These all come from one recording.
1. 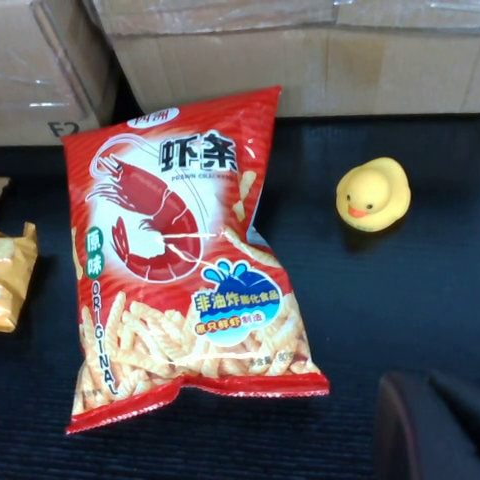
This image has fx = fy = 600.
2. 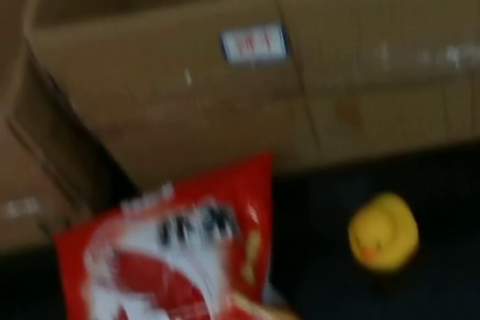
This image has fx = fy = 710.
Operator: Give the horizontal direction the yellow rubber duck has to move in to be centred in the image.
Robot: left
